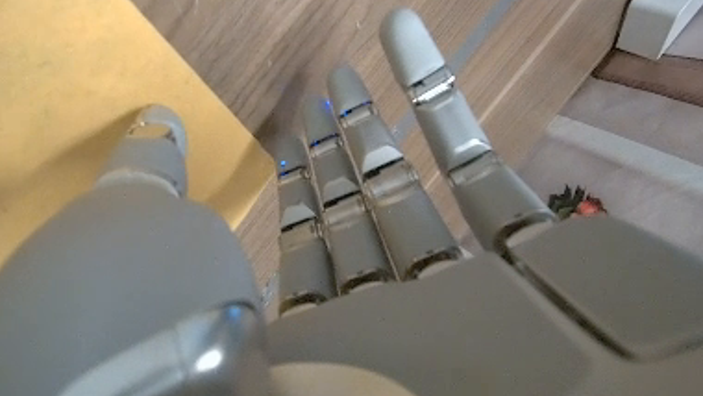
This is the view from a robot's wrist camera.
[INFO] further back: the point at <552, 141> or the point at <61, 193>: point at <552, 141>
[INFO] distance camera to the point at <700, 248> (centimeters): 43.3
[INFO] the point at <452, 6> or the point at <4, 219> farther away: point at <452, 6>
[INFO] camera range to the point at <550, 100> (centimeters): 47.7
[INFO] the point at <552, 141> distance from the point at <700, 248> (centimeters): 15.6
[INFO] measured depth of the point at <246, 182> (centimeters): 19.1
